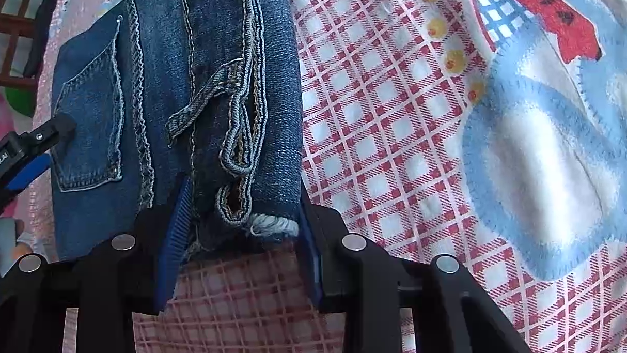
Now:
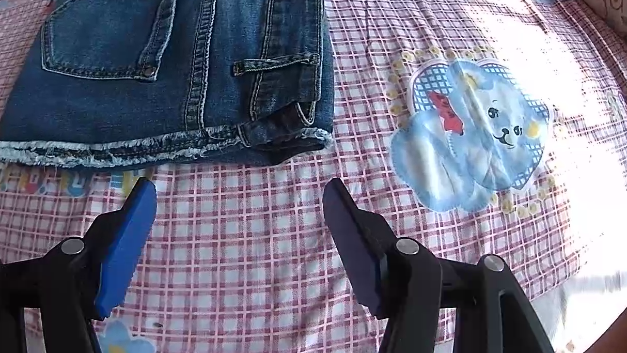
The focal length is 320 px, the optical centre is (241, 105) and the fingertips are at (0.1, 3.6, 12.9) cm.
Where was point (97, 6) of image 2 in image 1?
[77, 97]
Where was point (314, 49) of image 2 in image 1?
[238, 47]
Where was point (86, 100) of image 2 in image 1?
[91, 216]
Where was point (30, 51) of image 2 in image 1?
[52, 175]
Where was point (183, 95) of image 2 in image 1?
[139, 196]
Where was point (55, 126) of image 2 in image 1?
[83, 249]
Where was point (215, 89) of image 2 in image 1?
[160, 177]
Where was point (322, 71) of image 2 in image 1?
[263, 80]
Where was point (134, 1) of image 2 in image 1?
[99, 72]
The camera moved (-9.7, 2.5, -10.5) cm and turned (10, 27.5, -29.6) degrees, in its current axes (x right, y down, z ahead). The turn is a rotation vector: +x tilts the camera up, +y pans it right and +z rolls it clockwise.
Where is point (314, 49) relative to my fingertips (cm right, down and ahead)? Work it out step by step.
Same point in image 1: (238, 47)
Lens distortion: small
With the camera's turn undone = (238, 47) rotated by (-10, -27.5, 29.6) degrees = (98, 64)
Parallax in x = 98 - 314 = -216 px
Pixels from centre = 98 - 241 = -143 px
Depth = (focal length × move right - pixels from centre × move ahead) / parallax = (320 × (-9.7) - (-143) × (-10.5)) / (-216) = (-3104 - 1501.5) / (-216) = -4605.5 / (-216) = 21.3 cm
Right of the camera ≈ 5.0 cm
Down from the camera ≈ -3.8 cm
From the fingertips = (right, down, depth) - fingertips = (5.0, -3.8, 21.3) - (0.1, 3.6, 12.9) = (4.9, -7.4, 8.4) cm
Between the fingers? no
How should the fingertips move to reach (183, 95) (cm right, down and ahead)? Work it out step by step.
Same point in image 1: (139, 196)
Lens distortion: small
With the camera's turn undone = (139, 196) rotated by (-10, -27.5, 29.6) degrees = (-164, 163)
Parallax in x = -164 - 183 = -347 px
Pixels from centre = -164 - 241 = -405 px
Depth = (focal length × move right - pixels from centre × move ahead) / parallax = (320 × (-9.7) - (-405) × (-10.5)) / (-347) = (-3104 - 4252.5) / (-347) = -7356.5 / (-347) = 21.2 cm
Right of the camera = (x - centre x) × depth / focal length = (183 - 241) × 21.2 / 320 = -3.8 cm
Down from the camera = (y - centre y) × depth / focal length = (95 - 105) × 21.2 / 320 = -0.7 cm
From the fingertips = (right, down, depth) - fingertips = (-3.8, -0.7, 21.2) - (0.1, 3.6, 12.9) = (-3.9, -4.3, 8.3) cm
Between the fingers? no
